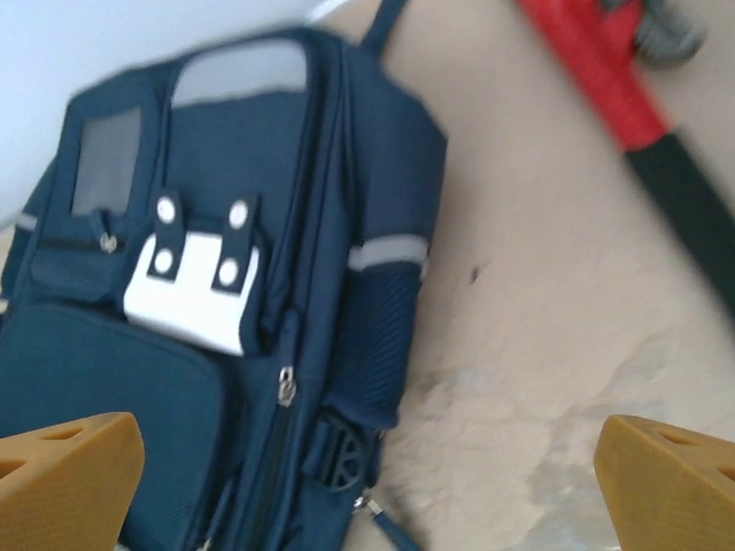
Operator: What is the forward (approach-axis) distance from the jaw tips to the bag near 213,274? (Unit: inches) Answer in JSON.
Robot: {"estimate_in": 6.5}
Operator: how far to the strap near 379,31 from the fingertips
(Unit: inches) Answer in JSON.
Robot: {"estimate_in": 12.2}
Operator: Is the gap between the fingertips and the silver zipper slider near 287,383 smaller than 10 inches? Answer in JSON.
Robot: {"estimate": true}
